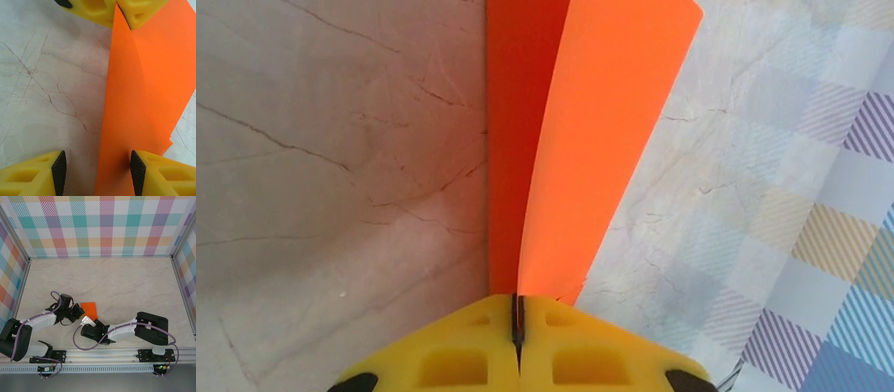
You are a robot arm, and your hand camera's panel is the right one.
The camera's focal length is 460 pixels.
Euclidean distance, fingertips → the orange paper at column 592, row 101? Roughly is fine.
8 cm
